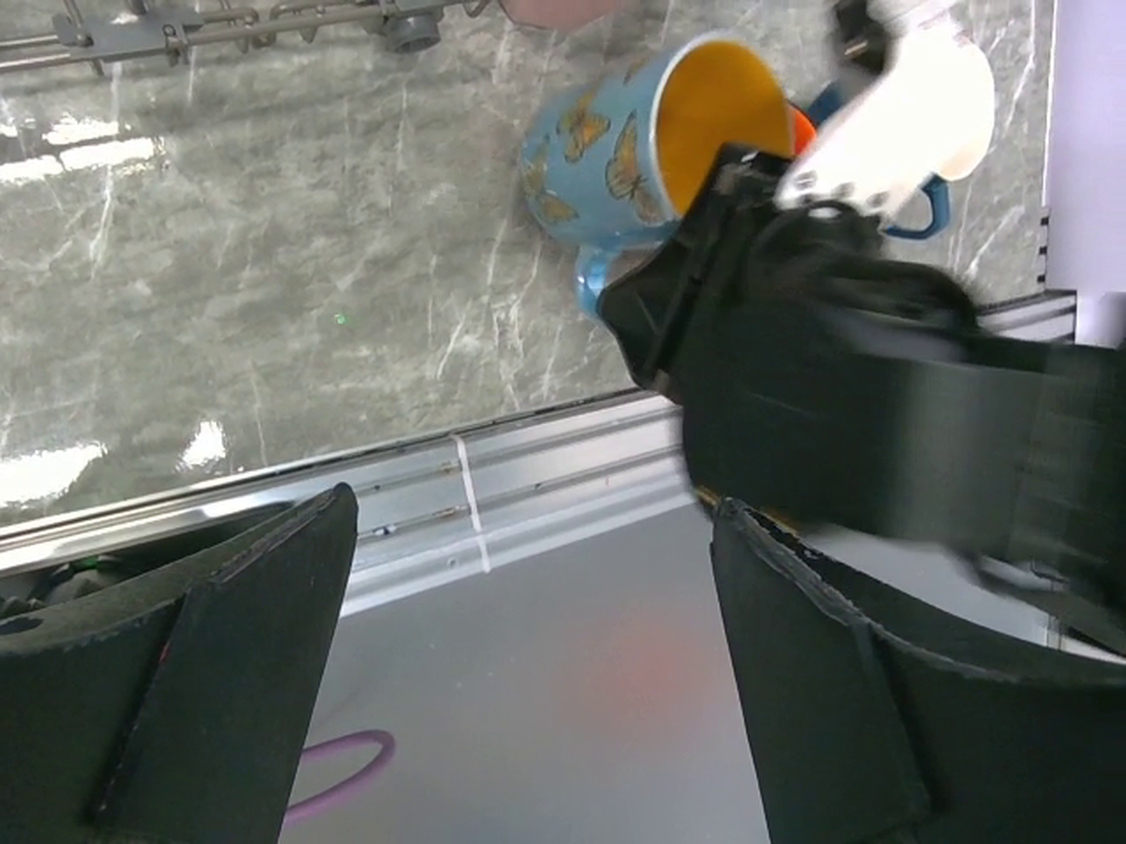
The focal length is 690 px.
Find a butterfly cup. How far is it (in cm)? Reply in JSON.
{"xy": [620, 150], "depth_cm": 29.1}
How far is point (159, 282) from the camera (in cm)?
33.8
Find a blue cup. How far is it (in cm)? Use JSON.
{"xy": [905, 232], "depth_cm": 47.9}
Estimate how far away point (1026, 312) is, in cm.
69.4
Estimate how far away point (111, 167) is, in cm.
32.1
